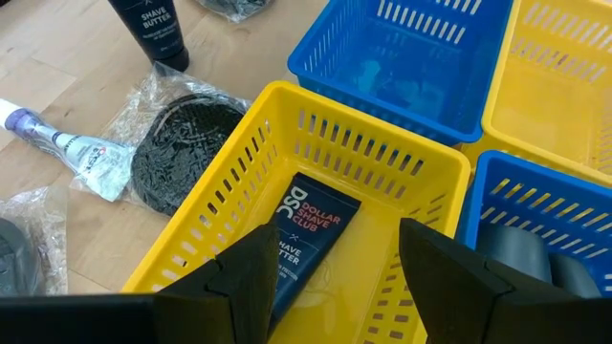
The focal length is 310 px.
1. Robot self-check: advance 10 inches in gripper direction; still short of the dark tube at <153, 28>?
no
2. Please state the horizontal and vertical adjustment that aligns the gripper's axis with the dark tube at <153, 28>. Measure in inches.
4.5 inches to the left, 3.1 inches up
